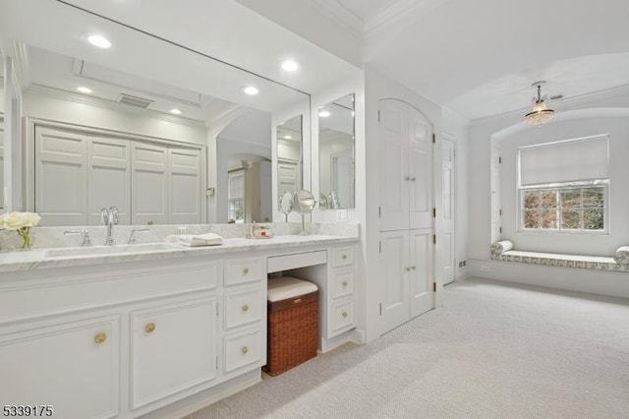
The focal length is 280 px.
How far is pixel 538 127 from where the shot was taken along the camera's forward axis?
463cm

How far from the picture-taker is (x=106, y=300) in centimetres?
130

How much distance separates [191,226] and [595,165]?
217 inches

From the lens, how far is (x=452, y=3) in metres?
1.89

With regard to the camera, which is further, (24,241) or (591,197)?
(591,197)

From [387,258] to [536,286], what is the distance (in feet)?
10.3

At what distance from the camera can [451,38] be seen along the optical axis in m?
2.16

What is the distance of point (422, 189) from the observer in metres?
3.12

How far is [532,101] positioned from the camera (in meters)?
4.05

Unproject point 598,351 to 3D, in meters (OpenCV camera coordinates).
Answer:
(2.28, 1.14, 2.28)

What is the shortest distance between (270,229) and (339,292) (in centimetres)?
87

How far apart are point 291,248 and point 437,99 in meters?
2.52

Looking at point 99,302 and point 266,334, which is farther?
point 266,334

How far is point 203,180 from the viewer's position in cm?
231

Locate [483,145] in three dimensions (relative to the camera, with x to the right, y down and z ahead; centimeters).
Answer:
(288, -110, 485)

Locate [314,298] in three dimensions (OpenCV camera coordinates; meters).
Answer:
(0.00, 0.69, 2.21)

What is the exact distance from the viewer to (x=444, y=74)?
2693 mm

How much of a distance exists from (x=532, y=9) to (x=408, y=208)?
68.4 inches

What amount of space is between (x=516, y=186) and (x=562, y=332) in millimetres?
2968

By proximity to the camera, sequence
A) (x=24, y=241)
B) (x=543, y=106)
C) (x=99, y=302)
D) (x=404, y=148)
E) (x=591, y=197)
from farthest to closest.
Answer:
(x=591, y=197)
(x=543, y=106)
(x=404, y=148)
(x=24, y=241)
(x=99, y=302)

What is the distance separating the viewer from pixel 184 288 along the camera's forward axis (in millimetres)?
1524

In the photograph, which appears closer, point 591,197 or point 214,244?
point 214,244

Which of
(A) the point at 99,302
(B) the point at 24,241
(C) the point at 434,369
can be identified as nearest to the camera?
(A) the point at 99,302
